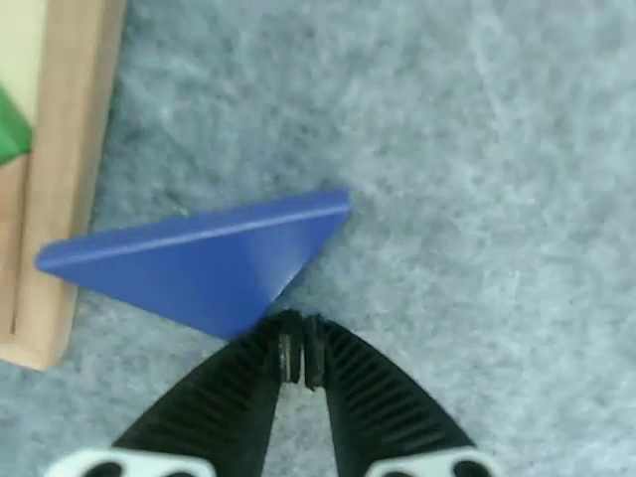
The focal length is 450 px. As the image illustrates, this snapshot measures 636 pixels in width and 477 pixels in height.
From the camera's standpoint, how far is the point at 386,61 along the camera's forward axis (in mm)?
87

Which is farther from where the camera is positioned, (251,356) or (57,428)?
(57,428)

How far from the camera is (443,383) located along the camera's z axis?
122mm

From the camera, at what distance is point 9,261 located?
10.0 cm

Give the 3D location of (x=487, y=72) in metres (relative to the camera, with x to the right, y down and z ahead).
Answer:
(0.030, -0.032, 0.087)

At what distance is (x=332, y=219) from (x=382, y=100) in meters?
0.026

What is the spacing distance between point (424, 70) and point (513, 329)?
67mm

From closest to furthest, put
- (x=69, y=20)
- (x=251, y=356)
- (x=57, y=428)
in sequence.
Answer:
(x=69, y=20) < (x=251, y=356) < (x=57, y=428)

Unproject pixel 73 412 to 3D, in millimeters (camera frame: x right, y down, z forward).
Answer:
(-75, 50, 130)

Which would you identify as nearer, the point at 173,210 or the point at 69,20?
the point at 69,20

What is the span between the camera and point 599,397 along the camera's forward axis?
123 millimetres

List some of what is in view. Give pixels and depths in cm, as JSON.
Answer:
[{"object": "tray", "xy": [60, 179], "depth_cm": 9.1}, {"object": "triangle", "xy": [200, 260], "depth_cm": 9.1}]

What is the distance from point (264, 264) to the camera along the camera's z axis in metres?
0.096

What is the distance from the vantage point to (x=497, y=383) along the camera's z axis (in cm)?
12.1

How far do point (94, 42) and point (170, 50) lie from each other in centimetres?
1.3

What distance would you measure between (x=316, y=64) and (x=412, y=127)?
0.023m

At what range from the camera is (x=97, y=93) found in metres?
0.084

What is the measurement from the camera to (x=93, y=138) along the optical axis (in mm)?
89
